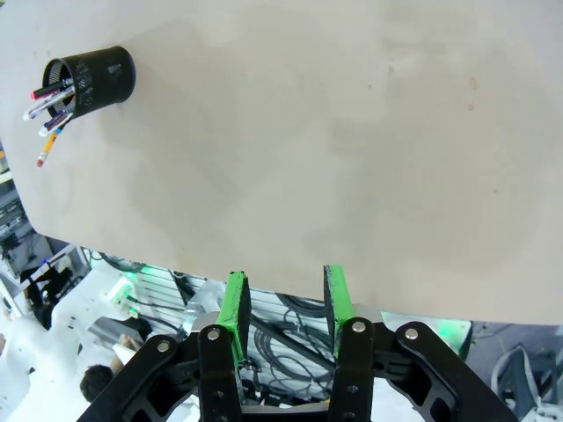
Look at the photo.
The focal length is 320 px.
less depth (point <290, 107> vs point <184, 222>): point <290, 107>
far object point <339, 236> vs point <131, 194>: point <131, 194>
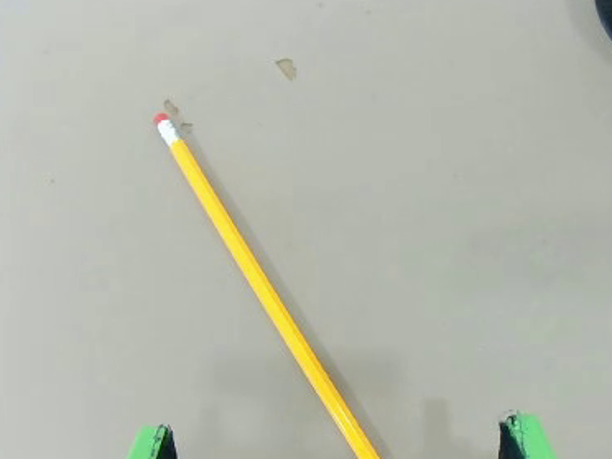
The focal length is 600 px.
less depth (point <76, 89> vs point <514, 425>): point <514, 425>
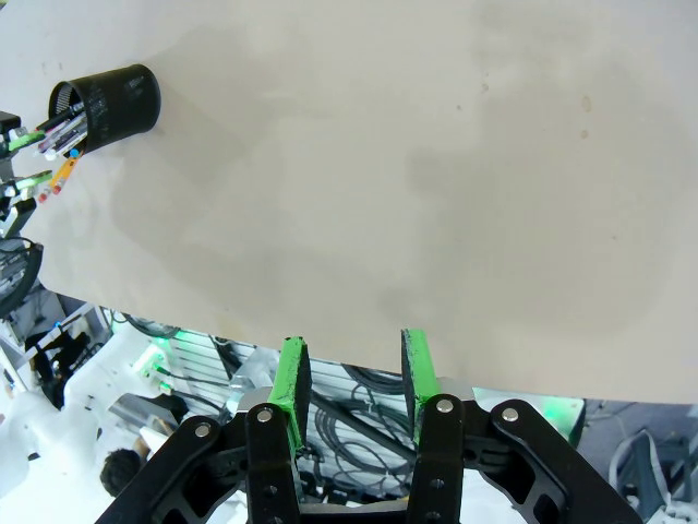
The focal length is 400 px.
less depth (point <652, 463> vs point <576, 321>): point <576, 321>
